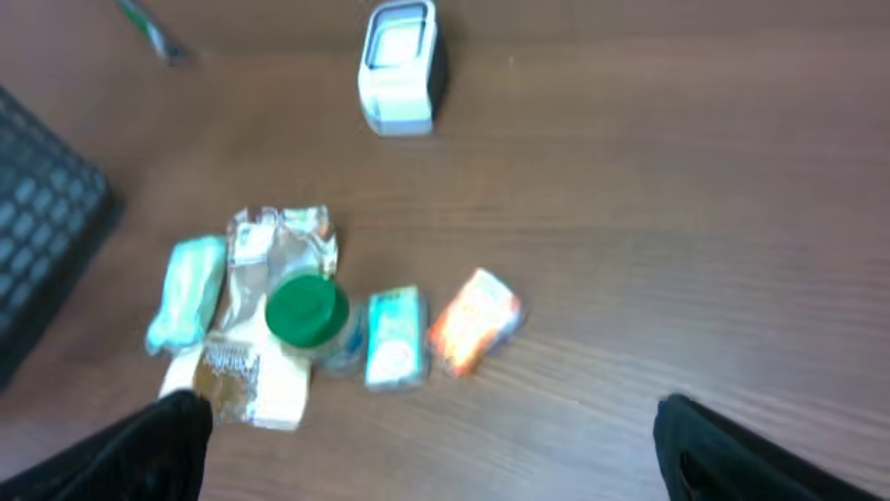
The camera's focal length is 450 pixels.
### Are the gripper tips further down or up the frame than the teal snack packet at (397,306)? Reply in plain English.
The gripper tips are further down in the frame.

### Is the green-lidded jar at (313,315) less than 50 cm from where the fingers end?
Yes

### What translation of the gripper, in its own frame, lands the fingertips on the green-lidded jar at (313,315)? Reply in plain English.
In the end effector's own frame, reaching the green-lidded jar at (313,315) takes a move of 0.102 m to the left, 0.124 m down and 0.229 m forward.

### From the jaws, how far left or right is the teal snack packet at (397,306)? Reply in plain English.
To line the gripper up with the teal snack packet at (397,306), it needs to move 0.041 m to the left.

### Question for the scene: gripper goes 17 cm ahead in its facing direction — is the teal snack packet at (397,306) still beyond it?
Yes

